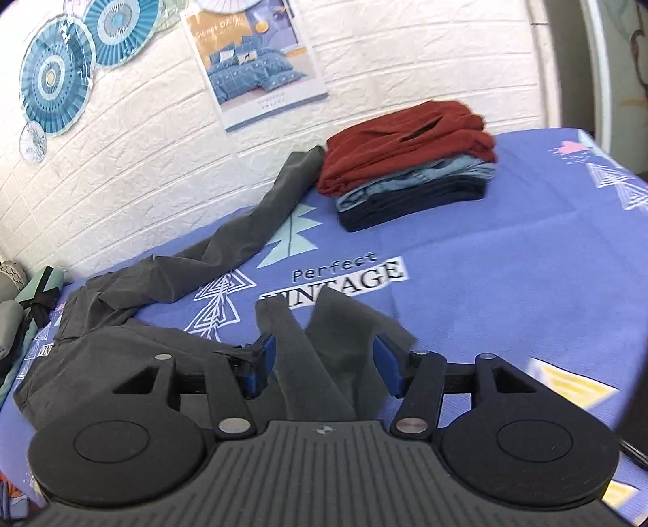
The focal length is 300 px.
Q: Need to know if the spot at pixel (377, 139) is further from the camera than the spot at pixel (537, 317). Write 1 for yes and 0 for no.
A: 1
Q: So how far away from us is the spot at pixel (580, 202) in this picture?
A: 27.4 cm
Q: Checking: how far is the spot at pixel (442, 352) from my camera right now?
A: 21.4 cm
Q: How far back from the lens is the spot at pixel (461, 71)?
A: 45.4 cm
Q: I'd like the distance from the camera to the spot at pixel (440, 46).
A: 42.7 cm
Q: From the viewpoint of this shot, is the spot at pixel (380, 134) under 93 cm away? Write 1 for yes and 0 for no.
A: 1
